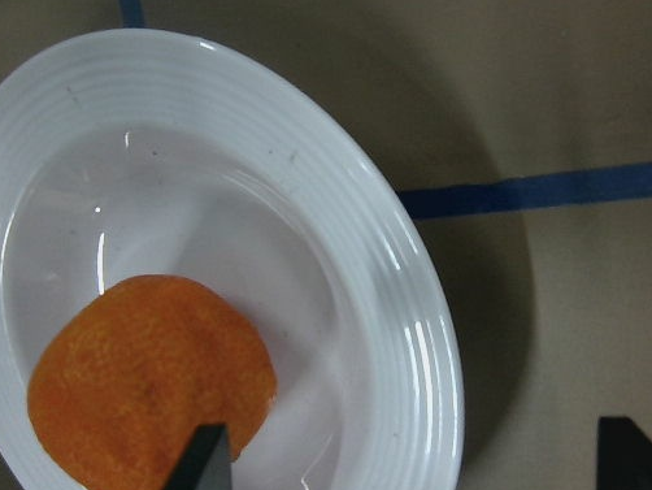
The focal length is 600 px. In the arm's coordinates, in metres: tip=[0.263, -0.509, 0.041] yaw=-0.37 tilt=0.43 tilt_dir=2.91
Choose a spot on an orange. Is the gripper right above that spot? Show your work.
Orange: at (159, 359)
Going straight down, the gripper lands at: (427, 408)
Gap right in the image: about -0.075 m
Gap up in the image: about 0.013 m
Image right, in the arm's axes = (cos(yaw), sin(yaw)) = (cos(-0.37), sin(-0.37)) = (0.932, -0.362)
Image up, in the arm's axes = (-sin(yaw), cos(yaw)) = (0.362, 0.932)
Move = gap right * image right + gap up * image up = -0.075 * (0.932, -0.362) + 0.013 * (0.362, 0.932) = (-0.065, 0.039) m
Goal = tip + move = (0.263, -0.509) + (-0.065, 0.039) = (0.198, -0.470) m
Distance to move = sqrt((-0.065)^2 + 0.039^2) = 0.076 m
Lined up (within 0.02 m)? 0.076 >= 0.02, so no
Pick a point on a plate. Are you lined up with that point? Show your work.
Plate: at (135, 151)
Going straight down, the gripper lands at: (427, 408)
Gap right in the image: about -0.107 m
Gap up in the image: about 0.072 m
Image right, in the arm's axes = (cos(yaw), sin(yaw)) = (cos(-0.37), sin(-0.37)) = (0.932, -0.362)
Image up, in the arm's axes = (-sin(yaw), cos(yaw)) = (0.362, 0.932)
Move = gap right * image right + gap up * image up = -0.107 * (0.932, -0.362) + 0.072 * (0.362, 0.932) = (-0.074, 0.106) m
Goal = tip + move = (0.263, -0.509) + (-0.074, 0.106) = (0.189, -0.403) m
Distance to move = sqrt((-0.074)^2 + 0.106^2) = 0.129 m
Lined up (within 0.02 m)? 0.129 >= 0.02, so no
